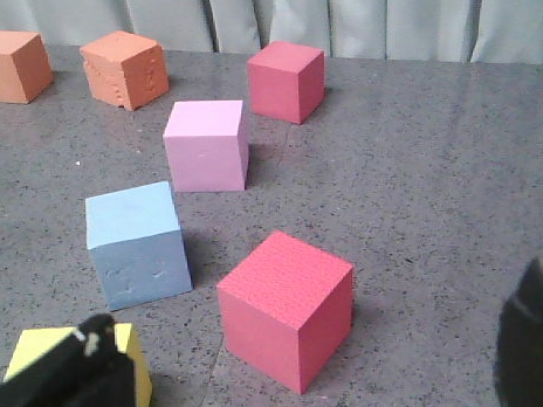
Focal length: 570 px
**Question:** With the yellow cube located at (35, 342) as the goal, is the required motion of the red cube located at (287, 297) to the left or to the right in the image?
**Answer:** Left.

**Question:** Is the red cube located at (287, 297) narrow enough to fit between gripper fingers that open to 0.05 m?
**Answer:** No.

